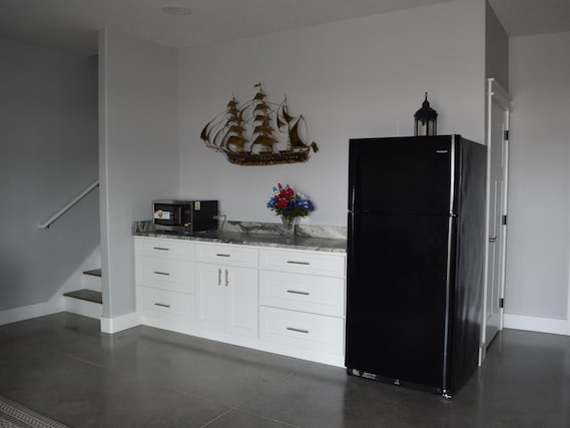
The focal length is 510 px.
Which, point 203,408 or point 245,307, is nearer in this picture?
point 203,408

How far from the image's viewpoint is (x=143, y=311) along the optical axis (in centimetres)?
468

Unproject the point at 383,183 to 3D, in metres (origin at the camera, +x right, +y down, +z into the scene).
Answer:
(0.63, -0.19, 3.21)

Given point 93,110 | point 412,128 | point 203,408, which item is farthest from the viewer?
point 93,110

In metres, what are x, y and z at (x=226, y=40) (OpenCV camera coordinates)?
(-0.54, -1.60, 4.70)

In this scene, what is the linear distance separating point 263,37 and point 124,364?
2936 millimetres

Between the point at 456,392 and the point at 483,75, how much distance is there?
7.08ft

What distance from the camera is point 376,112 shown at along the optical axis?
13.0 feet

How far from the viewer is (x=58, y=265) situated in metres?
5.21

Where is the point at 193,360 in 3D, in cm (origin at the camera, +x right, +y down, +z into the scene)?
(-67, 108, 377)

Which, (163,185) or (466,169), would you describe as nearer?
(466,169)

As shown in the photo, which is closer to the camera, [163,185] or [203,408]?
[203,408]

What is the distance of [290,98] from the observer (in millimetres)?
4391

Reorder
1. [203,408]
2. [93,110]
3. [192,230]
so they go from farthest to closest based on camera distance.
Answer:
[93,110] → [192,230] → [203,408]

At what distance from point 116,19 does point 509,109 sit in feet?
11.3

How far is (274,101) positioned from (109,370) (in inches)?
100

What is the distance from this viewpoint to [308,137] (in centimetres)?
430

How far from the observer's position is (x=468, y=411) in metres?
2.93

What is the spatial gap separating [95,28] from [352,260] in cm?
297

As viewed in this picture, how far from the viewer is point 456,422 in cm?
279

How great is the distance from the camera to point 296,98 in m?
4.36

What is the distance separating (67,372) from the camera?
356 cm

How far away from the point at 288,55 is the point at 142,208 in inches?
75.8
